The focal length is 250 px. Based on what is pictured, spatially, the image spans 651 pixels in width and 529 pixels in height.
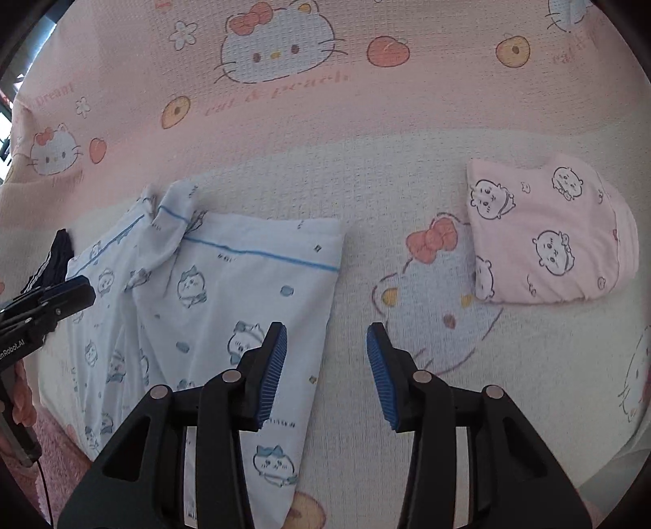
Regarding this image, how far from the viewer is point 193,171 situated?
274 mm

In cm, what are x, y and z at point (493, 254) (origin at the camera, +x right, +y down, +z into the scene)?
(13.1, -1.0, 16.4)

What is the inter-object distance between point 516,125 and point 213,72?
1.430ft

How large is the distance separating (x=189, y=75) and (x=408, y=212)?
396 millimetres

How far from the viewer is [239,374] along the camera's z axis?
0.255 feet

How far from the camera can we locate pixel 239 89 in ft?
0.973

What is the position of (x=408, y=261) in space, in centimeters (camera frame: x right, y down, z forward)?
(6.5, -0.5, 18.7)

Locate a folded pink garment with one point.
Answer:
(545, 232)

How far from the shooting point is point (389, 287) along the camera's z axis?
185 millimetres

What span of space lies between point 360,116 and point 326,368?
0.849 feet

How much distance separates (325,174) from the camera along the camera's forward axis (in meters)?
0.229

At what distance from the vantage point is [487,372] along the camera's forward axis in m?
0.148

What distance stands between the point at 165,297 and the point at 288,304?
0.440 feet

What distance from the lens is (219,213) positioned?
0.773 ft

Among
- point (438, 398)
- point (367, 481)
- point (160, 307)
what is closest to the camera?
point (438, 398)

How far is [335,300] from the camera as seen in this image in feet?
0.623

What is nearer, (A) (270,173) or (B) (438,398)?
(B) (438,398)

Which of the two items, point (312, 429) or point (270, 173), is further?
point (270, 173)
